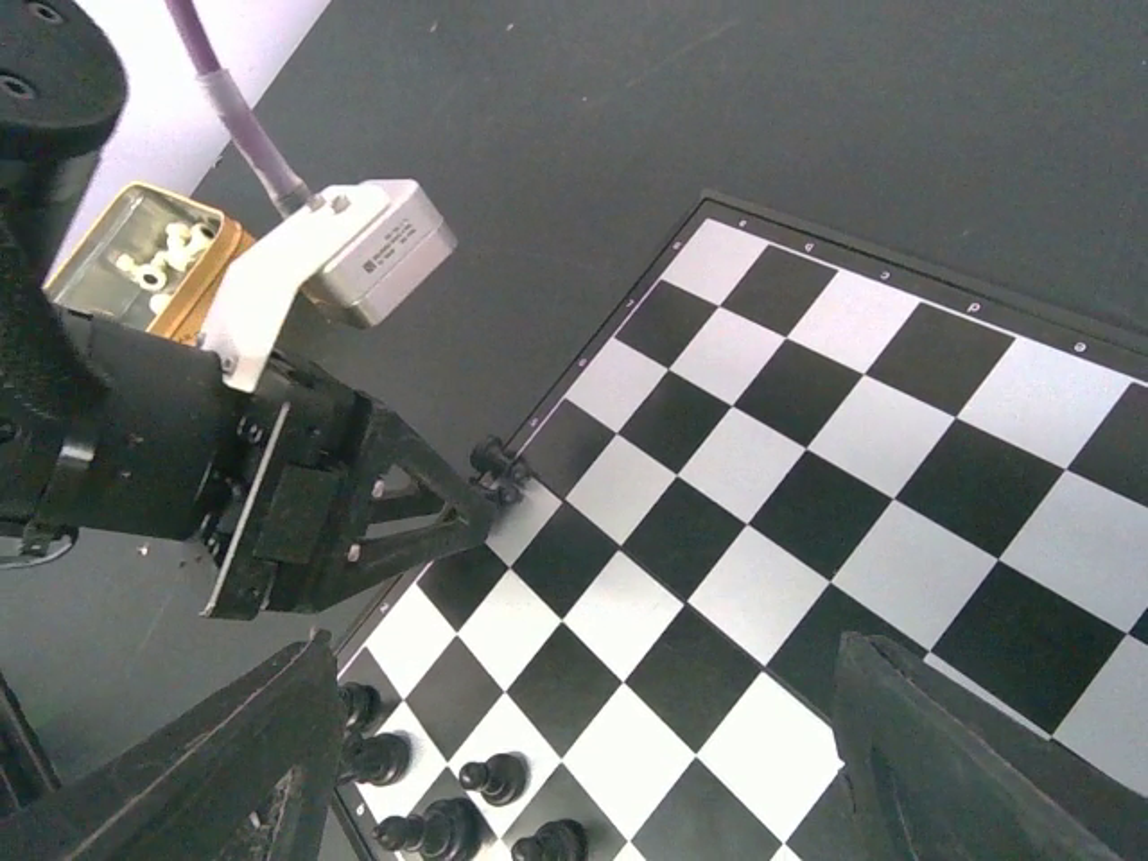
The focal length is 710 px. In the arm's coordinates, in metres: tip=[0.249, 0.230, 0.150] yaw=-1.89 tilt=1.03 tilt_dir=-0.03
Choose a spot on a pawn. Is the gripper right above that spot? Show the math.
Pawn: at (499, 779)
Where the gripper would land: (782, 753)
Offset right in the image ~ -0.087 m
Offset up in the image ~ -0.005 m
Image right, in the arm's axes = (cos(yaw), sin(yaw)) = (cos(-1.89), sin(-1.89)) = (-0.314, -0.949)
Image up, in the arm's axes = (-sin(yaw), cos(yaw)) = (0.949, -0.314)
Move = offset right * image right + offset up * image up = -0.087 * (-0.314, -0.949) + (-0.005) * (0.949, -0.314) = (0.023, 0.084) m
Goal = tip + move = (0.249, 0.230) + (0.023, 0.084) = (0.272, 0.314) m
Length of the move = sqrt(0.023**2 + 0.084**2) = 0.087 m
Lined up (within 0.02 m)? 0.087 >= 0.02, so no
